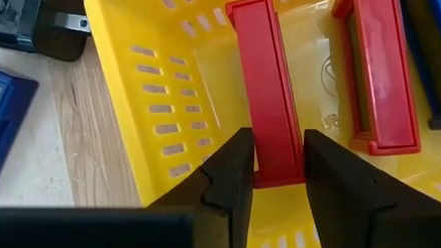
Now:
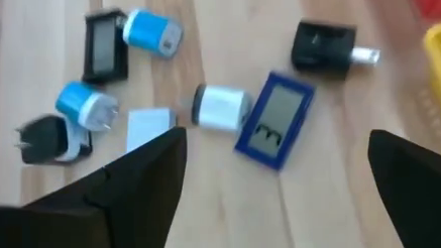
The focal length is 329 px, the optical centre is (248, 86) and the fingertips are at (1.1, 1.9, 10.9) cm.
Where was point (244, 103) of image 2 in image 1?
out of view
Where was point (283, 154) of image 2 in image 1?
out of view
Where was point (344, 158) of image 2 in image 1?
[72, 175]
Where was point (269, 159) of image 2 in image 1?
out of view
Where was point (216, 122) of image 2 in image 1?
out of view
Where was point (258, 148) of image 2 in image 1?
out of view
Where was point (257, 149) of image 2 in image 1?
out of view
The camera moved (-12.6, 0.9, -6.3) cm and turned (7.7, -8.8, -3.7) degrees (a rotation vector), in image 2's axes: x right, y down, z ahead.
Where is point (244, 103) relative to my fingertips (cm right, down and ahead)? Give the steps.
Match in image 1: out of view, so can't triangulate
Depth ≈ 22.4 cm
Right of the camera = (x − centre x) × depth / focal length = (244 − 248) × 22.4 / 329 = -0.3 cm
Down from the camera = (y − centre y) × depth / focal length = (103 − 86) × 22.4 / 329 = 1.2 cm
Offset = (right, down, depth) − fingertips = (-0.3, 1.2, 22.4) − (1.1, 1.9, 10.9) = (-1.4, -0.7, 11.5) cm
Between the fingers? no
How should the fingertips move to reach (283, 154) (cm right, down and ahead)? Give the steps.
Match in image 1: out of view, so can't triangulate
Depth ≈ 21.7 cm
Right of the camera = (x − centre x) × depth / focal length = (283 − 248) × 21.7 / 329 = 2.3 cm
Down from the camera = (y − centre y) × depth / focal length = (154 − 86) × 21.7 / 329 = 4.5 cm
Offset = (right, down, depth) − fingertips = (2.3, 4.5, 21.7) − (1.1, 1.9, 10.9) = (1.2, 2.6, 10.8) cm
Between the fingers? no
